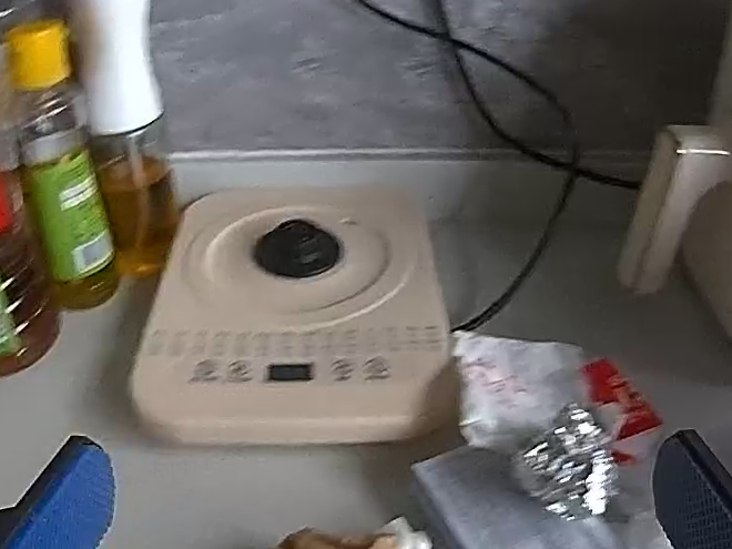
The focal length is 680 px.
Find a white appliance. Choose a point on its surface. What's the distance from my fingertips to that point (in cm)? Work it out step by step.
Where the fingertips would meet: at (376, 428), depth ≈ 13.1 cm
White appliance: at (297, 317), depth ≈ 37.8 cm
Forward = object depth - fingertip depth = 37.8 - 13.1 = 24.7 cm
Right of the fingertips ≈ -4.5 cm
Down from the fingertips ≈ 0.2 cm
Distance = √(forward² + right² + down²) = √(24.7² + (-4.5)² + 0.2²) = 25.1 cm
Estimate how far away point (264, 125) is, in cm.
48.6
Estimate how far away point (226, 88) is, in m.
0.467
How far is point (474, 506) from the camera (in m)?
0.282
